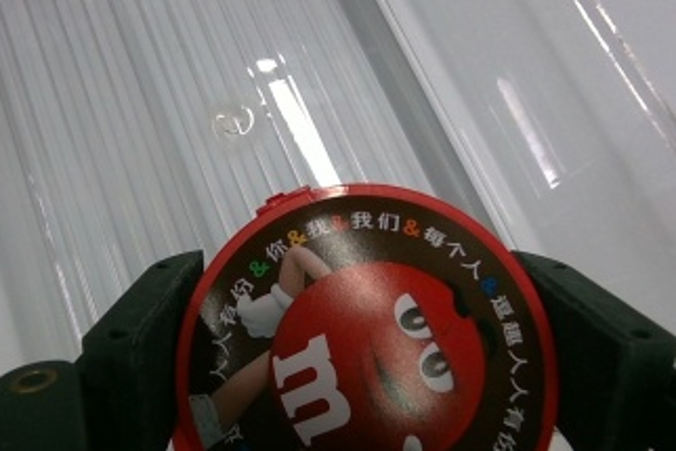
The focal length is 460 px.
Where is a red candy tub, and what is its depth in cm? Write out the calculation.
Position in the image: (366, 347)
Endpoints: (181, 342), (551, 342)
Size in pixels = 551 − 181 = 370 px
Real size ≈ 5.6 cm
Depth = focal length × real size ÷ size in pixels = 460 × 5.6 ÷ 370 = 7.0 cm
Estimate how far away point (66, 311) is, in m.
0.154
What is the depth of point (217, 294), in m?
0.071
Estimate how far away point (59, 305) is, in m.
0.154
